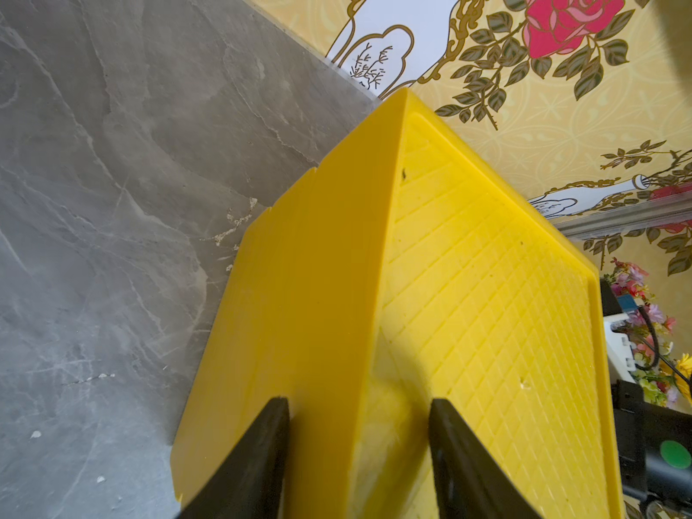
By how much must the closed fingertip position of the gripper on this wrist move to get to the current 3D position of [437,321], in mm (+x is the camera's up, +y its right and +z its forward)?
(28, 30, 5)

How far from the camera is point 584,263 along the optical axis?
0.618 feet

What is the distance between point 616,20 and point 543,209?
16.67 inches

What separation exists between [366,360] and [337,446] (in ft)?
0.07

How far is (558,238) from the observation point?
172mm

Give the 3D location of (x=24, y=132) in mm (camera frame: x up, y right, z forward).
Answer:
(85, -230, 210)

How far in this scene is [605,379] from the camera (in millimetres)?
169

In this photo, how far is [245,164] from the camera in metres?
0.30

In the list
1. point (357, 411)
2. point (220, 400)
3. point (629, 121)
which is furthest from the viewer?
point (629, 121)

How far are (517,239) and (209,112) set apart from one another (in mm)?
291

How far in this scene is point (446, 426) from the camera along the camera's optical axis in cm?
8.1

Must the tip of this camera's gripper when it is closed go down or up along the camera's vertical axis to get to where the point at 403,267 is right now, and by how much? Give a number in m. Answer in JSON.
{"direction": "up", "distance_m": 0.046}

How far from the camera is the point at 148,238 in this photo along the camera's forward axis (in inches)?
9.52

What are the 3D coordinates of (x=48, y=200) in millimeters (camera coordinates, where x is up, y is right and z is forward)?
(40, -214, 212)

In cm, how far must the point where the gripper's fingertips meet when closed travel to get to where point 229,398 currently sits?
7.9

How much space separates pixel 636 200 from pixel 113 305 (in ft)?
2.96

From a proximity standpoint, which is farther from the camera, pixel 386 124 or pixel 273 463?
pixel 386 124

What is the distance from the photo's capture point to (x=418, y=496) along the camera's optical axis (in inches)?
3.15

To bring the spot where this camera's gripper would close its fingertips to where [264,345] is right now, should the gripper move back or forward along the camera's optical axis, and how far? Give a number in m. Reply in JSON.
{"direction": "forward", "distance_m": 0.031}

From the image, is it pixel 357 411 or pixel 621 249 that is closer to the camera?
pixel 357 411

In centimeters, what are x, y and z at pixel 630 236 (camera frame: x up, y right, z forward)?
(4.8, 64.6, 64.1)

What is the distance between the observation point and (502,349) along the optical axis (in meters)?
0.12

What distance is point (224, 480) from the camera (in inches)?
2.52

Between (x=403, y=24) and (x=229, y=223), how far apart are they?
1.029 ft

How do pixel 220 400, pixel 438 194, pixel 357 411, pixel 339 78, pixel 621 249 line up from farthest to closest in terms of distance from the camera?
pixel 621 249, pixel 339 78, pixel 220 400, pixel 438 194, pixel 357 411

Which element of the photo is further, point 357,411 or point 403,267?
point 403,267

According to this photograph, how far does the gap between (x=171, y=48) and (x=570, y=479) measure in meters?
0.41
